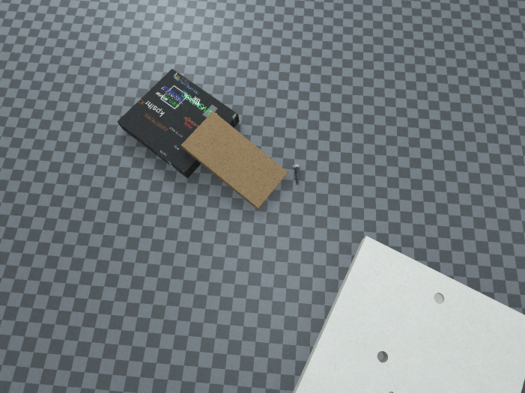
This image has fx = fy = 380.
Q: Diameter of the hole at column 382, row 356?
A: 0.008 m
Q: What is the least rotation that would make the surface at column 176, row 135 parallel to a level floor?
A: 0°
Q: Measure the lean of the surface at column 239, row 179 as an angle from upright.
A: 78°
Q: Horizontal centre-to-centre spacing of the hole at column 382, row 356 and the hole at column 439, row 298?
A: 0.066 m
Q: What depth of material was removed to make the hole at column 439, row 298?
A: 0.004 m
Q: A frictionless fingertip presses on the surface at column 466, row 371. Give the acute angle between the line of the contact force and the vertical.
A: 0°
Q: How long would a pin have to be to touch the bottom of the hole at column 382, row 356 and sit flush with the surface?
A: 0.012 m
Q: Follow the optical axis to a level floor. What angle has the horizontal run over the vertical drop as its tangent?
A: 19°
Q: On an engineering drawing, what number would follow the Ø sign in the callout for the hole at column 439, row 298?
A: 0.009 m
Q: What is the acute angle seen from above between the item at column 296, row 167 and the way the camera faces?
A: 1°
